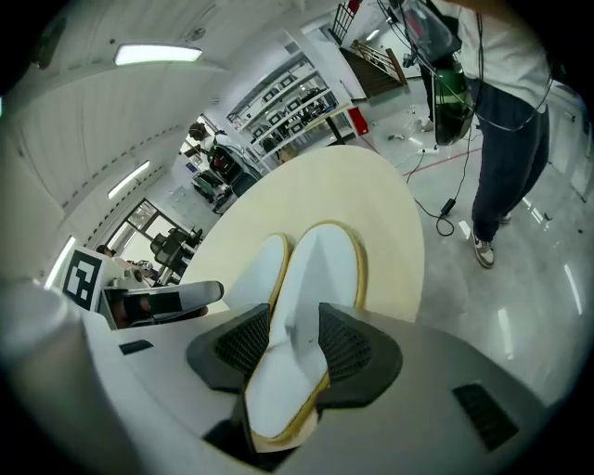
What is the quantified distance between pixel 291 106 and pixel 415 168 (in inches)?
101.65

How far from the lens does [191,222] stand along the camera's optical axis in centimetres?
429.2

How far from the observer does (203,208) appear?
4849 mm

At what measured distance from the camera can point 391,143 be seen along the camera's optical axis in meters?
1.673

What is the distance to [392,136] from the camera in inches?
68.34

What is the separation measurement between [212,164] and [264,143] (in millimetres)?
2219

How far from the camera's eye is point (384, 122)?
2103 millimetres

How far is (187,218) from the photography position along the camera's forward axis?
4216 millimetres

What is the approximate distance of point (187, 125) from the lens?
2.894 metres

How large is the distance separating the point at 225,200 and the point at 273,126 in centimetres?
370.4

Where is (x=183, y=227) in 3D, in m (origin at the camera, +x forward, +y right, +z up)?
(4.196, -3.811, 0.259)

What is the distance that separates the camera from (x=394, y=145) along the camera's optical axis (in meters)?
1.600

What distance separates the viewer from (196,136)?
53.42 inches

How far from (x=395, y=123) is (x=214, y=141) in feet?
10.044

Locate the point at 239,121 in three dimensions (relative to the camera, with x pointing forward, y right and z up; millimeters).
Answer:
(2538, -1176, 2574)

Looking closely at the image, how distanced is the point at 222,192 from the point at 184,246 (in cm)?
440.3

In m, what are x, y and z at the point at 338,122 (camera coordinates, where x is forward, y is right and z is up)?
(2.995, 1.204, 2.938)

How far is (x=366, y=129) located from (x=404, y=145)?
1131 millimetres
